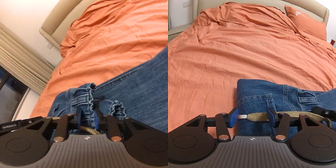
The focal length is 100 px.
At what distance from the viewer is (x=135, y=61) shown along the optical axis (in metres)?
0.197

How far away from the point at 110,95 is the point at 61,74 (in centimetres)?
51.8

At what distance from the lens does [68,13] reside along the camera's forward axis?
0.988 meters

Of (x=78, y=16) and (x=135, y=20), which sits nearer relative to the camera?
(x=135, y=20)

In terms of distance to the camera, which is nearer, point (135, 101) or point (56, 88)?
point (135, 101)

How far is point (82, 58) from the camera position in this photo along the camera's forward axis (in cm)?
46.5

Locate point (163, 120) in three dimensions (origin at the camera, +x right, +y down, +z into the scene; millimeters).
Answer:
(104, 47, 92)

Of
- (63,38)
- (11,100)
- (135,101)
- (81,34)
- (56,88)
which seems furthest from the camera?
(11,100)

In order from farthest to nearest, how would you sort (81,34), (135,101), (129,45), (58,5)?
(58,5), (81,34), (129,45), (135,101)

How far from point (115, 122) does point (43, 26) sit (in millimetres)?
1519

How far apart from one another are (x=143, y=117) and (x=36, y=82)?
4.709 feet

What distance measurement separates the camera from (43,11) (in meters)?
1.021

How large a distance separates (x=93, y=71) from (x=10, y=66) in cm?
135.3

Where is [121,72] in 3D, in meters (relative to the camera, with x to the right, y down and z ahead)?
(0.088, -0.028, 0.217)

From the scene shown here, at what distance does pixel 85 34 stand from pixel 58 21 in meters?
0.647

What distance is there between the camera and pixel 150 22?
0.694 ft

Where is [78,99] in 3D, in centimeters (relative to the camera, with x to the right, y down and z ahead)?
(-0.8, 2.3, 15.3)

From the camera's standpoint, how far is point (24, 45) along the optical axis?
141.4 centimetres

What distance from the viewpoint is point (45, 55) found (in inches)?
63.96

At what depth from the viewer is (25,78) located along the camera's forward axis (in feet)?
4.012

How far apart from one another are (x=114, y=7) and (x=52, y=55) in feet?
4.235

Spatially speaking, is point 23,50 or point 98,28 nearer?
point 98,28

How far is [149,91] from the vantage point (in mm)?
129
